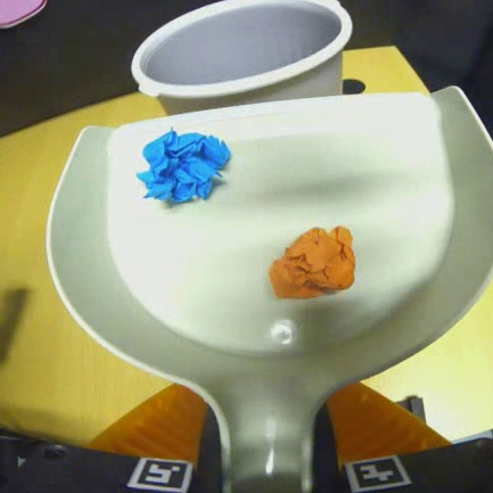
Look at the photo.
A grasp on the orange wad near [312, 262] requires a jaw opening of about 3.8 centimeters.
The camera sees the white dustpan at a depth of 15.5 centimeters.
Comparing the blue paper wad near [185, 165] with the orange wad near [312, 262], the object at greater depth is the blue paper wad.
